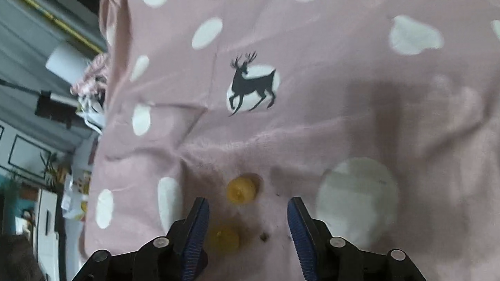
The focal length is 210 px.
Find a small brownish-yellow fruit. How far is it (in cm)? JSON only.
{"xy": [242, 188], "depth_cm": 17.3}
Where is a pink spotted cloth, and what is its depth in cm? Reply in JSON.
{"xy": [382, 26], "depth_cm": 17.2}
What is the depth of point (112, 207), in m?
0.284
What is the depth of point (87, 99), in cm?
47.9
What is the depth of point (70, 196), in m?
0.653
